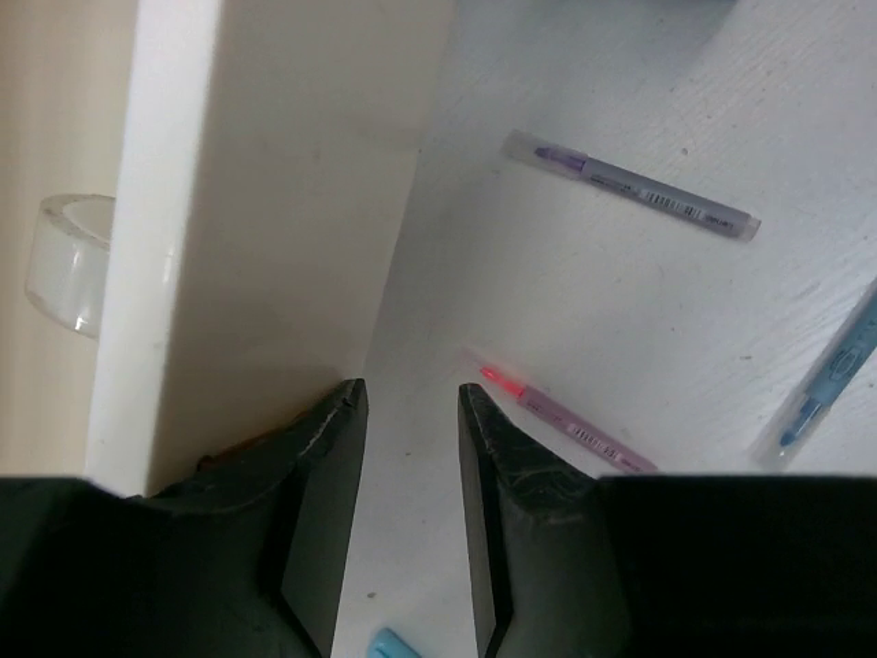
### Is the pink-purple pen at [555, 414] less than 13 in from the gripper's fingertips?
yes

